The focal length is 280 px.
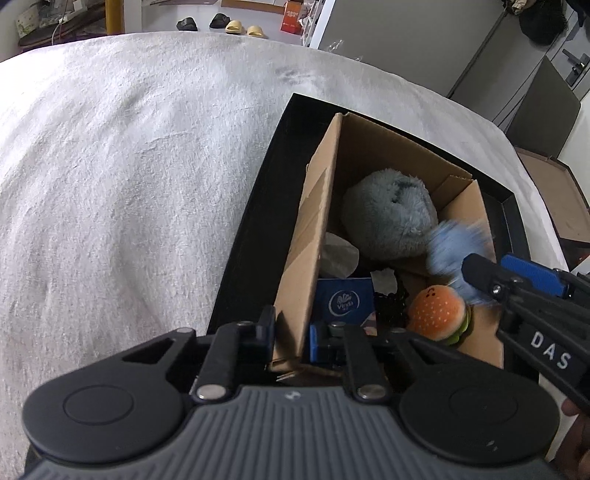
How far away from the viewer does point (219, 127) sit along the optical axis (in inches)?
11.78

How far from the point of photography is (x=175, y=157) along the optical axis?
0.263m

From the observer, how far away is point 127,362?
0.068 metres

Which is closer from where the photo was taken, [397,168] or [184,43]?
[397,168]

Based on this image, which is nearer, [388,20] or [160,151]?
[160,151]

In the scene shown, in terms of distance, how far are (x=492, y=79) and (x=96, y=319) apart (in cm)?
176.2

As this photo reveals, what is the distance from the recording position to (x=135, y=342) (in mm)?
173

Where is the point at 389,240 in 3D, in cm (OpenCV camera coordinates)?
(7.3, -0.4, 19.7)

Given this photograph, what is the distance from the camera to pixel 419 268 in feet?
0.808

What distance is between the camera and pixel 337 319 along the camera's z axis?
0.182 m

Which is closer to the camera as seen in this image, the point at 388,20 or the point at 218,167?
the point at 218,167

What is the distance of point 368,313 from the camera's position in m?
0.187

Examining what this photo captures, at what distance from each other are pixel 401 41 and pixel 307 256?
1.554m

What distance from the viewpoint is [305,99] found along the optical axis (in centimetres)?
31.1

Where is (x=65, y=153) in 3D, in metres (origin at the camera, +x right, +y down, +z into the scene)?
(-0.280, -0.114, 0.235)

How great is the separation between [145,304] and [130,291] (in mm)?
17

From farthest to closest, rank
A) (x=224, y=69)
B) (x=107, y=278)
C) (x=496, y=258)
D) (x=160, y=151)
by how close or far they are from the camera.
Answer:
(x=224, y=69) → (x=496, y=258) → (x=160, y=151) → (x=107, y=278)

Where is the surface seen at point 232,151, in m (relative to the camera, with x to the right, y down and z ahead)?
(-0.065, -0.101, 0.279)

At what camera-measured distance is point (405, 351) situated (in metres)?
0.078

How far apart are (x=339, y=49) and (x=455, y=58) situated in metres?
0.709

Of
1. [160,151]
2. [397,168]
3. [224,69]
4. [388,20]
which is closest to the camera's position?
[397,168]

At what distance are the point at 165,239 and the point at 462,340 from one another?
10.13 inches

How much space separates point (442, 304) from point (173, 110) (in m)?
0.367
